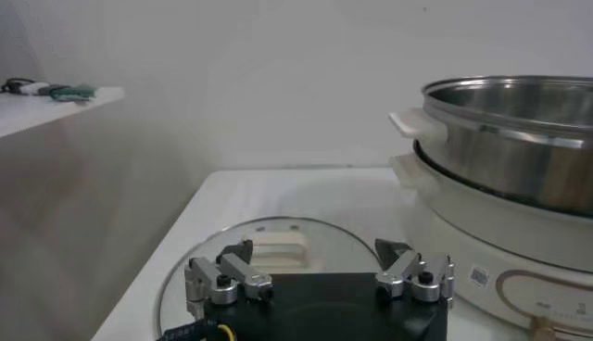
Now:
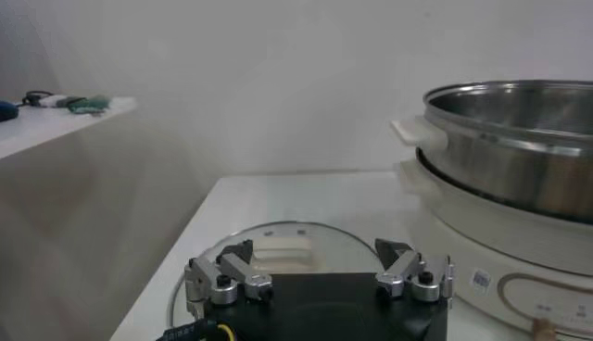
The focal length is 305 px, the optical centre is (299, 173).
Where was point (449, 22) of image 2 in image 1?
[447, 16]
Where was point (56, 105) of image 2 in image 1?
[38, 92]
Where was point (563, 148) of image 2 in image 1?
[566, 140]
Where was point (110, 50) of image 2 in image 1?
[97, 38]
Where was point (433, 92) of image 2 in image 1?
[432, 85]
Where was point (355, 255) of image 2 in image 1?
[349, 251]
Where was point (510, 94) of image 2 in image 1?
[510, 89]
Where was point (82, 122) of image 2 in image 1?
[66, 110]
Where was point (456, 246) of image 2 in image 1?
[453, 242]
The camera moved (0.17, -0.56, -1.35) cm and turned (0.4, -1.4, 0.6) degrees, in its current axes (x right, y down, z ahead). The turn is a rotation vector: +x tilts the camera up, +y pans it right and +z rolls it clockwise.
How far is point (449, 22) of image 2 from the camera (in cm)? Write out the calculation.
Match in image 1: (447, 16)
Lens distortion: small
Without the rotation = (447, 16) rotated by (-0.4, 1.4, -0.6) degrees = (454, 15)
Parallax in y = 15 - 22 = -7 px, too small to triangulate
Estimated depth ~ 58.1 cm
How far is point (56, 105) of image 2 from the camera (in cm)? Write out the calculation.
Match in image 1: (38, 92)
Lens distortion: small
Without the rotation = (38, 92) rotated by (-0.4, 1.4, -0.6) degrees = (50, 99)
Parallax in x = 50 - 56 = -6 px, too small to triangulate
Estimated depth ~ 51.5 cm
